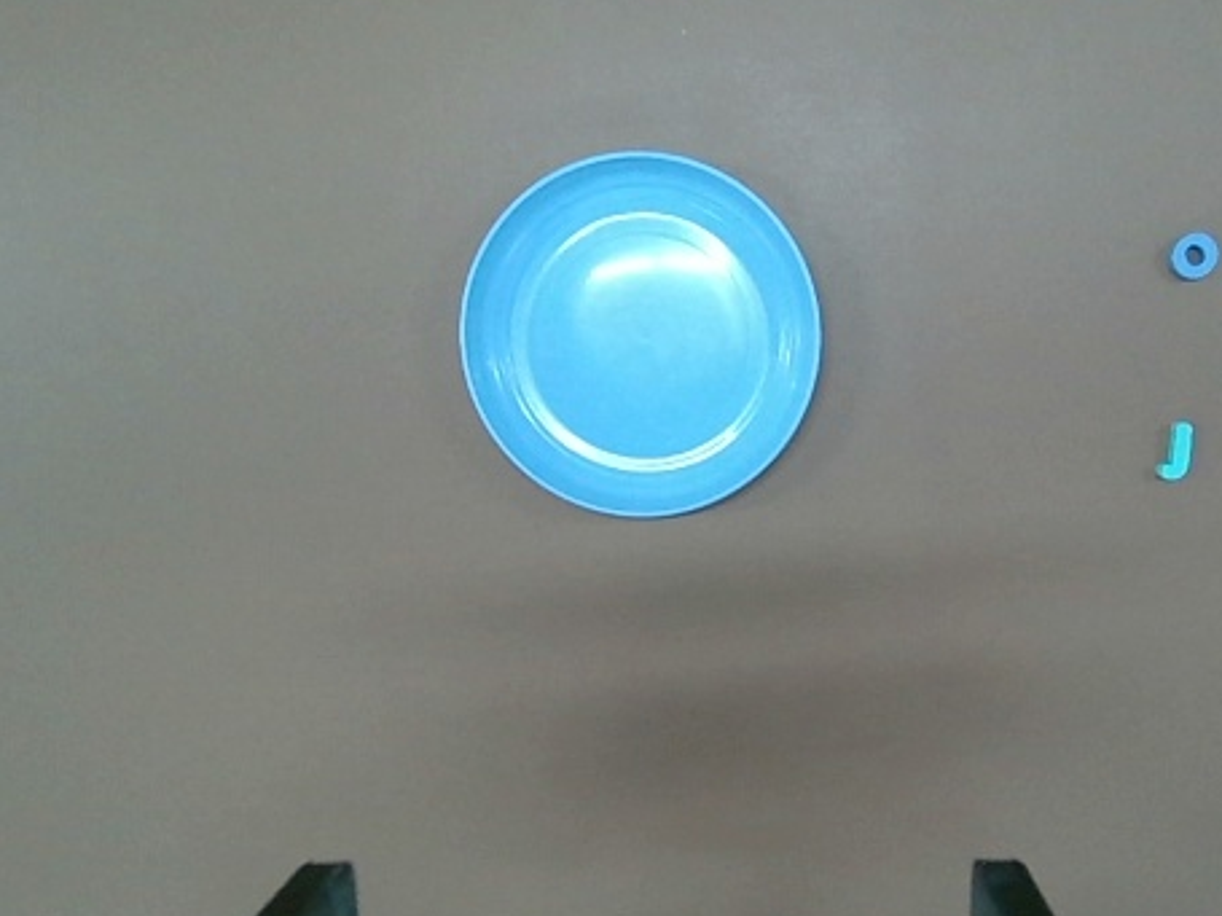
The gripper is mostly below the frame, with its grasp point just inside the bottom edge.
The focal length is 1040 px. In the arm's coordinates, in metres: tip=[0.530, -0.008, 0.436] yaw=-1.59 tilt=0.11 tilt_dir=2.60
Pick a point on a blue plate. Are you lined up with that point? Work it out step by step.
Blue plate: at (640, 334)
Going straight down, the gripper lands at: (755, 466)
Gap right in the picture ≈ -0.063 m
Gap up in the picture ≈ 0.073 m
Picture right, in the arm's axes = (cos(yaw), sin(yaw)) = (cos(-1.59), sin(-1.59)) = (-0.019, -1.000)
Picture up, in the arm's axes = (-sin(yaw), cos(yaw)) = (1.000, -0.019)
Move = gap right * picture right + gap up * picture up = -0.063 * (-0.019, -1.000) + 0.073 * (1.000, -0.019) = (0.074, 0.062) m
Goal = tip + move = (0.530, -0.008) + (0.074, 0.062) = (0.604, 0.054) m
Length of the move = sqrt(0.074^2 + 0.062^2) = 0.097 m
Lined up (within 0.02 m)? 0.097 >= 0.02, so no
